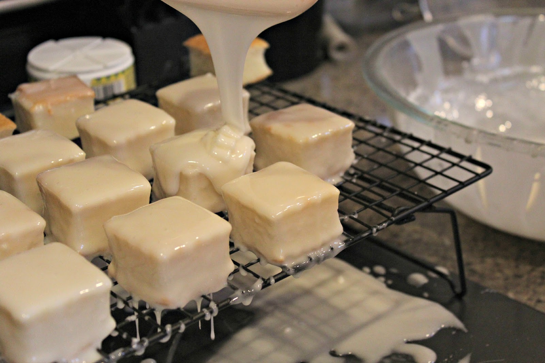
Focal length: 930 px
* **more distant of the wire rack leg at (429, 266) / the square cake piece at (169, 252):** the wire rack leg
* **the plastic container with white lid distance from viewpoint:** 22.6 inches
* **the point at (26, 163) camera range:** 18.3 inches
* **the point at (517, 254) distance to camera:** 23.0 inches
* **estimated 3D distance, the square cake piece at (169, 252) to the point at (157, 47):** 11.3 inches
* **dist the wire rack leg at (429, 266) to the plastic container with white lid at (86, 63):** 9.6 inches
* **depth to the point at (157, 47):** 26.2 inches
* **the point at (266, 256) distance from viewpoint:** 17.6 inches
